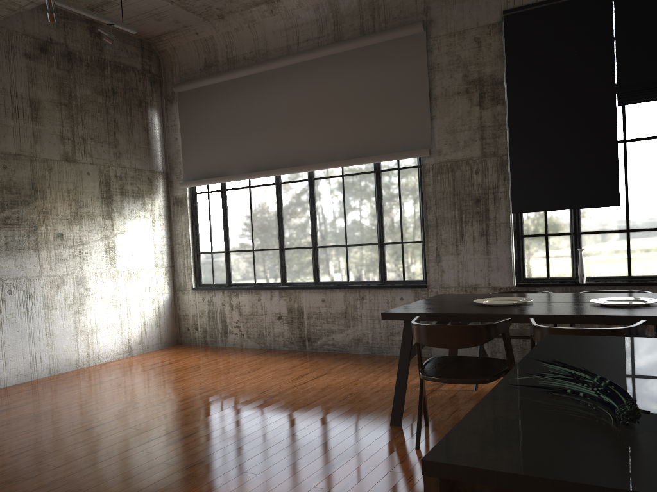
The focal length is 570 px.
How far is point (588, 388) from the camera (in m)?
1.159
